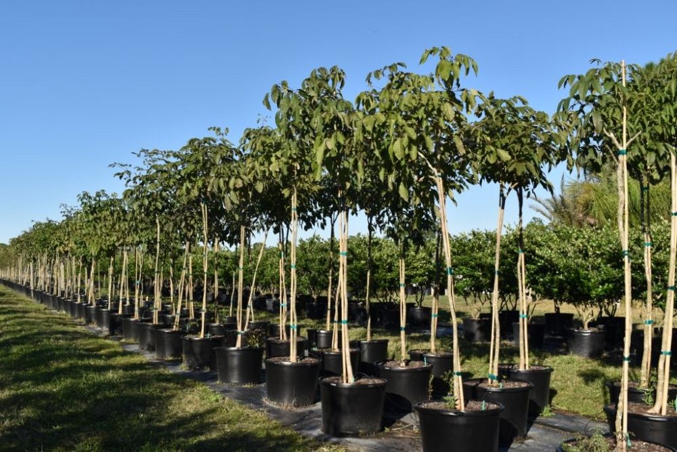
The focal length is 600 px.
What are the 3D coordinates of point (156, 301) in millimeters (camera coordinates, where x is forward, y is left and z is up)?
(11281, 3440, -1430)

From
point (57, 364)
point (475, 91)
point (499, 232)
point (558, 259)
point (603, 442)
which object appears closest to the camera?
point (603, 442)

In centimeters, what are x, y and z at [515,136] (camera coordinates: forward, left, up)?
(535, -158, 80)

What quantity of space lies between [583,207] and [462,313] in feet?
22.4

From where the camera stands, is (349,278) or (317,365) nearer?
(317,365)

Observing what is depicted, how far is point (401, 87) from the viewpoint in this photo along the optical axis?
4801mm

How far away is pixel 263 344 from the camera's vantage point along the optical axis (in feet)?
32.0

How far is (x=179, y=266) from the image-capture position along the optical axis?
84.7 ft

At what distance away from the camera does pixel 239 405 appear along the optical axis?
633cm

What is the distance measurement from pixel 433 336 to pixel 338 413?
6.90 ft

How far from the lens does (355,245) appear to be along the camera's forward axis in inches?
620

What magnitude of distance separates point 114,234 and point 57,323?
12.0ft

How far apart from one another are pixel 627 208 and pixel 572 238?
691 centimetres

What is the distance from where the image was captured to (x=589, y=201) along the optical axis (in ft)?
69.3

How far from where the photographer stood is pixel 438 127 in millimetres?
4613

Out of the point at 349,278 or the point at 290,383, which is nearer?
the point at 290,383

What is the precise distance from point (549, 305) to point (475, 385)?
1855cm

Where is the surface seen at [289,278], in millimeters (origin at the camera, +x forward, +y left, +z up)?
(17281, 1418, -1506)

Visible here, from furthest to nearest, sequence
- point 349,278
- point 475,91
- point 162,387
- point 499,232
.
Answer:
point 349,278
point 162,387
point 499,232
point 475,91

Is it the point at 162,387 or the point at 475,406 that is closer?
the point at 475,406

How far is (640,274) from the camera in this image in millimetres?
9102

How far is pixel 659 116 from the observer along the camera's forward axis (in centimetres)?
439

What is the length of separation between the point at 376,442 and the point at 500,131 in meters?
3.00
